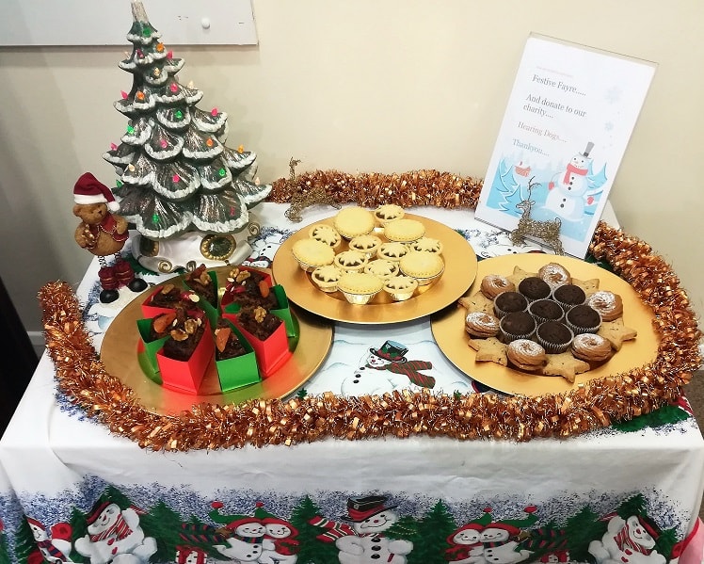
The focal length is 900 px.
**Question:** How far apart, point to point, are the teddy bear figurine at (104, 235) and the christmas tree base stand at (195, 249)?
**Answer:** 0.5 feet

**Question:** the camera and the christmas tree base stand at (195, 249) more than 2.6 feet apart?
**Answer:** yes

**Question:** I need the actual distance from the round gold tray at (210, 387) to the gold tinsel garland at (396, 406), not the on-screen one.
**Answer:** 0.9 feet

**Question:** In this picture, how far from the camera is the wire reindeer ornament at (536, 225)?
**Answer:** 5.0 feet

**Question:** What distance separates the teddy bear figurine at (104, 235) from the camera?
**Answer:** 4.7 feet

